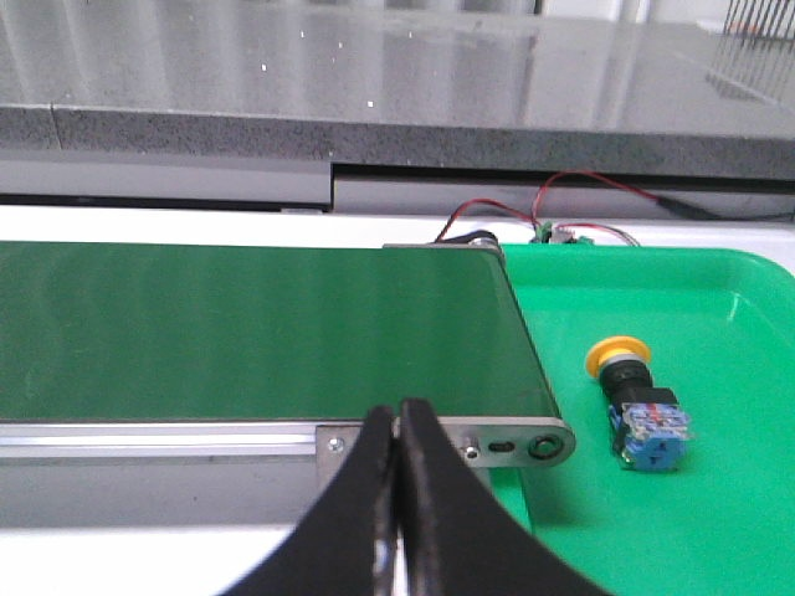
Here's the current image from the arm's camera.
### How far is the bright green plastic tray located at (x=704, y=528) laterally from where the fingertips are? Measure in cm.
14.9 right

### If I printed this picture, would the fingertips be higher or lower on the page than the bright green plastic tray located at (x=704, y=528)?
higher

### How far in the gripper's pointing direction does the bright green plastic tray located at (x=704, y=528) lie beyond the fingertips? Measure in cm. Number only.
13.7

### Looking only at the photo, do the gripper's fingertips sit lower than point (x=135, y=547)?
no

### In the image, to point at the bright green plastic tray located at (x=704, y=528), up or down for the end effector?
down

